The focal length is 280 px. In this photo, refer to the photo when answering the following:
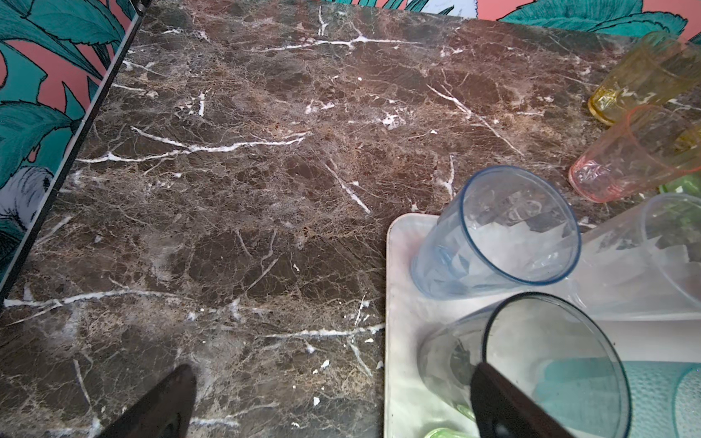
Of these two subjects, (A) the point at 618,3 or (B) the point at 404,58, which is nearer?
(B) the point at 404,58

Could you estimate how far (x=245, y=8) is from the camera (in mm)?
464

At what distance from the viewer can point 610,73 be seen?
1.417 ft

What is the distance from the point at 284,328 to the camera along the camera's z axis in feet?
0.94

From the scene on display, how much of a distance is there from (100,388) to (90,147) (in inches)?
10.49

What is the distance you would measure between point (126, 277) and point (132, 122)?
20.0 centimetres

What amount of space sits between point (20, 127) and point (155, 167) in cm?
16.3

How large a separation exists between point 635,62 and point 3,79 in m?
0.77

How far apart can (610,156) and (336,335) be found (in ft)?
1.20

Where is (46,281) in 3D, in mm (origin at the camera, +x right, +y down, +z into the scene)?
(-316, 61, 269)

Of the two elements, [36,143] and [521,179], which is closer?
[521,179]

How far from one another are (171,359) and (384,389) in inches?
8.18

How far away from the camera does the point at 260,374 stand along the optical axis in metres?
0.27

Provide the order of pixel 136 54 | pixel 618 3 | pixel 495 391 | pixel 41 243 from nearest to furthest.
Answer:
pixel 495 391, pixel 41 243, pixel 136 54, pixel 618 3

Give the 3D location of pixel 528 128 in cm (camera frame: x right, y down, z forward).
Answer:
(26.1, -12.5, 43.6)

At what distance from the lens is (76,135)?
0.39 m

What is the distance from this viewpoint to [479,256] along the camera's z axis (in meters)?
0.19

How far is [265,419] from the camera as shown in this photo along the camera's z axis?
25.5 centimetres

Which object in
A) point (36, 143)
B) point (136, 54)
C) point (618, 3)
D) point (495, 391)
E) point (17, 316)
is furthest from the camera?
point (618, 3)

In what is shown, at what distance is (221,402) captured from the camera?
0.835ft

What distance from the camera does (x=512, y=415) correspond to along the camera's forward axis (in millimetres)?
78

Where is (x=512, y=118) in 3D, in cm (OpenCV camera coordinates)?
(23.9, -14.1, 44.0)

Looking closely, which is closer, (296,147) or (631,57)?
(296,147)
